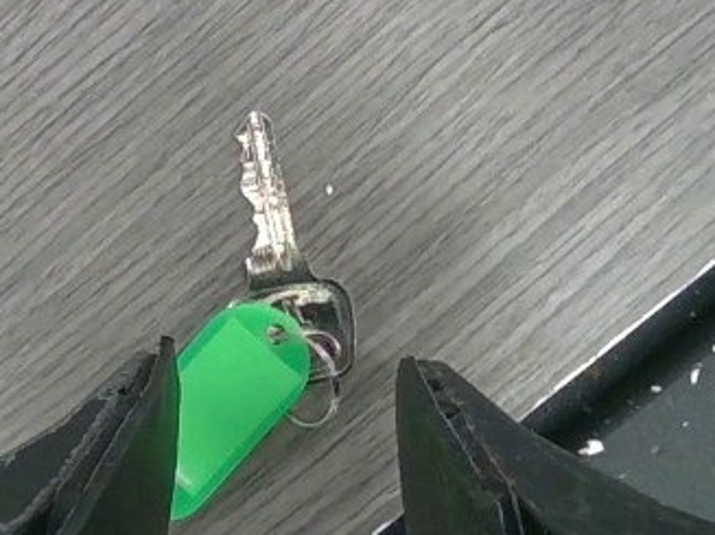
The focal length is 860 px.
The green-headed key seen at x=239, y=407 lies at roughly 6 inches from the camera.
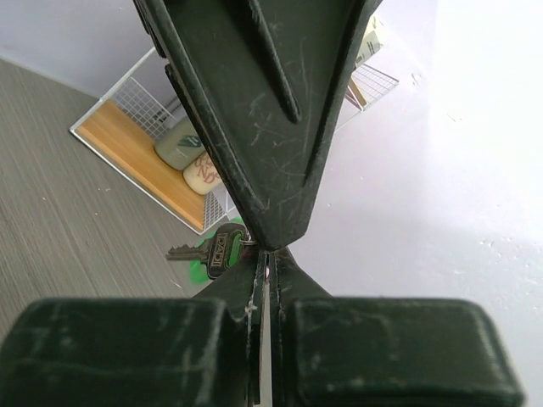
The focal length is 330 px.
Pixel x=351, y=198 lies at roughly 31 inches from the camera.
